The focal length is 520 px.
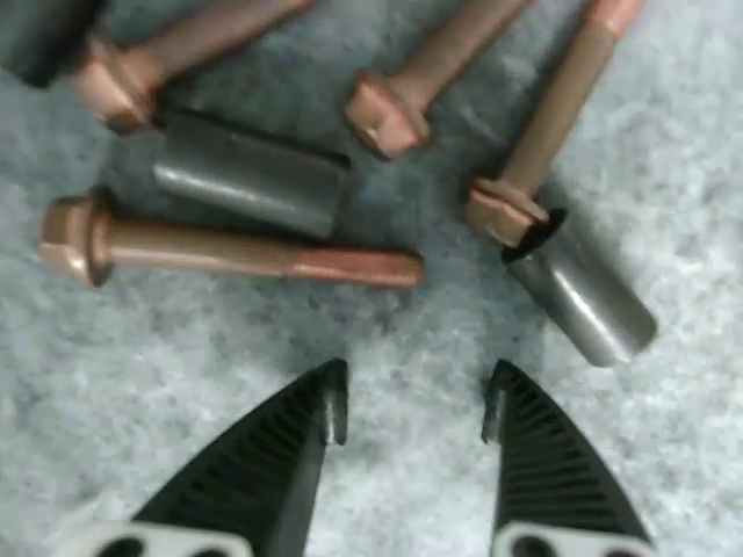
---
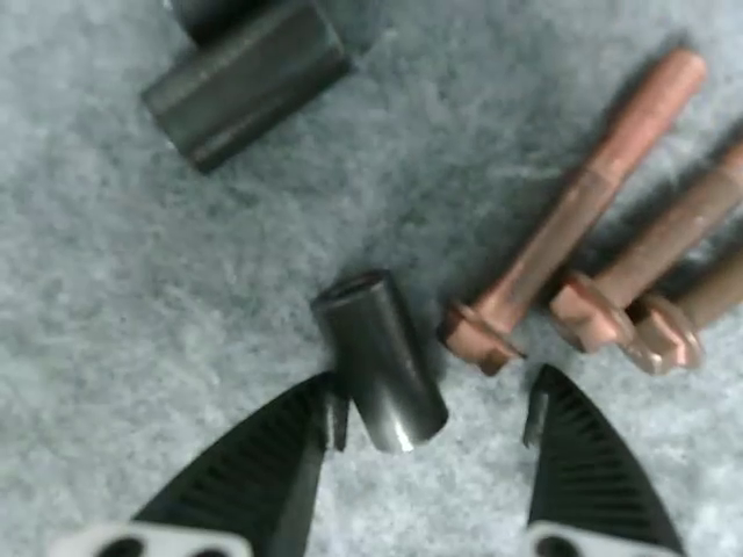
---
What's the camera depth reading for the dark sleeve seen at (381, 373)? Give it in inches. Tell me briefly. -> About 4.1 inches.
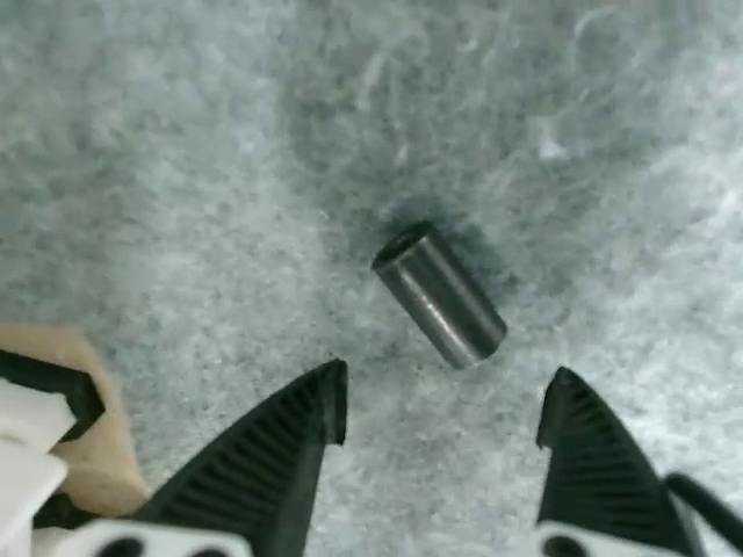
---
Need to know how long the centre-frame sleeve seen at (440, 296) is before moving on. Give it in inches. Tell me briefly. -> Around 1.5 inches long.
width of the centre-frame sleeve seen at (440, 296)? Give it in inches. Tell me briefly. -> roughly 0.8 inches
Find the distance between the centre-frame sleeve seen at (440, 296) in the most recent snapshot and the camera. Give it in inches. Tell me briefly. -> About 5.2 inches from the camera.
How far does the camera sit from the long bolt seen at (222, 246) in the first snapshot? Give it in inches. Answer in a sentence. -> I'd estimate 4.3 inches.
